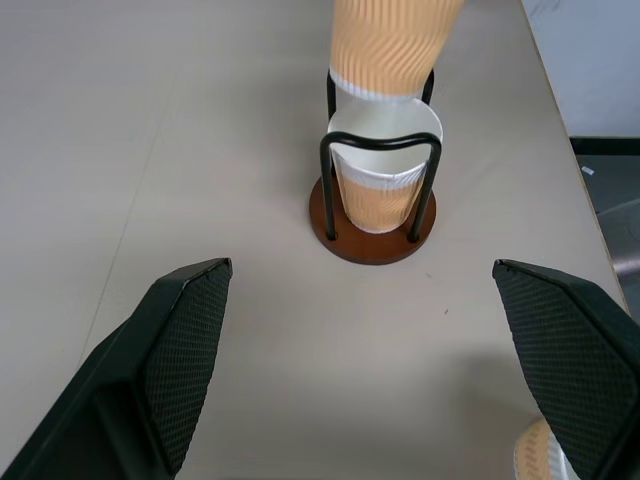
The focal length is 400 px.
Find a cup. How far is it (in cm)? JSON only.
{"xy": [387, 42], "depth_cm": 17.4}
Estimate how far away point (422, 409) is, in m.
0.262
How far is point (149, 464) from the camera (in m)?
0.065
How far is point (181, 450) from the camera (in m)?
0.072
